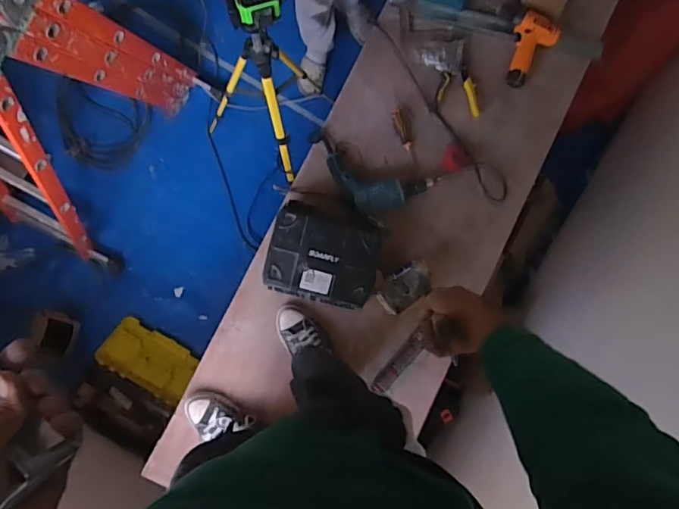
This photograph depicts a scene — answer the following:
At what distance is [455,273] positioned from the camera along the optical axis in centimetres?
143.2

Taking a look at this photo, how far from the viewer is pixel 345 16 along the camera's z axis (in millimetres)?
2063

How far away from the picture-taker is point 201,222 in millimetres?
2058

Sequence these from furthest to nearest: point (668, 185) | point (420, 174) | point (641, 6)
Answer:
point (641, 6) > point (668, 185) > point (420, 174)

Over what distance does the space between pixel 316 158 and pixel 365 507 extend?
1116mm

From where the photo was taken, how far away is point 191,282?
6.728 feet

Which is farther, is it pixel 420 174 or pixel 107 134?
pixel 107 134

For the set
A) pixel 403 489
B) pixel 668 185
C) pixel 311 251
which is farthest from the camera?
pixel 668 185

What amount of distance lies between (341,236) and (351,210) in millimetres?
133

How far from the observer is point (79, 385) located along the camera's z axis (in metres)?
1.90

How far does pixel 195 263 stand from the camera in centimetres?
206.2

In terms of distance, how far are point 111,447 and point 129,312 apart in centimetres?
56.1

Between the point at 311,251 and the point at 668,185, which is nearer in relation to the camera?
the point at 311,251

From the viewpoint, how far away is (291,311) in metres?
1.34

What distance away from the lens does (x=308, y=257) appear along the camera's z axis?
126.0 cm

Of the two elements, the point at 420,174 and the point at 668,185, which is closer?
the point at 420,174

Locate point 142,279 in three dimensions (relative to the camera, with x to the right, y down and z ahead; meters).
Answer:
(-0.767, 0.099, 2.019)

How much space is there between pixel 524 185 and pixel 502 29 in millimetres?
435

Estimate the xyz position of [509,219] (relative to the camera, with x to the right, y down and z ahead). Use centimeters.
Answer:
(47.0, -9.7, 143.1)

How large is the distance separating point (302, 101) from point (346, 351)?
3.519ft

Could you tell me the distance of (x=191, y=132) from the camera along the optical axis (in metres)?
2.02

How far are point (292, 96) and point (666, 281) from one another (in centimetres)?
141.2

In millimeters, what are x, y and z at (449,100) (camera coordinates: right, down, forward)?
(304, -427, 1435)
